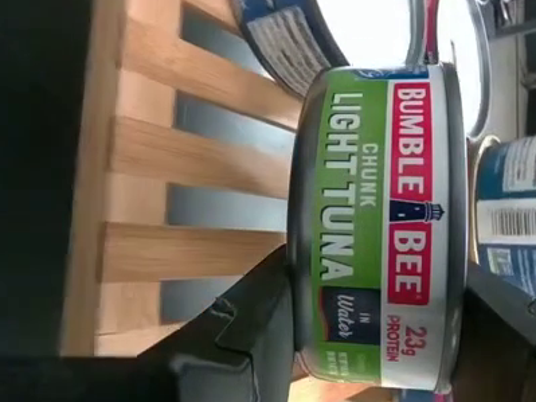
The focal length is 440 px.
How far away from the viewer does the green-labelled Bumble Bee tuna tin sit (mm)? 82mm.
Planning a pinch grasp on the green-labelled Bumble Bee tuna tin: how wide is it (mm)? My estimate is 34mm.
Please estimate the real-world length of the green-labelled Bumble Bee tuna tin, taking its longest visible dimension. In mm, please. Around 68mm long.
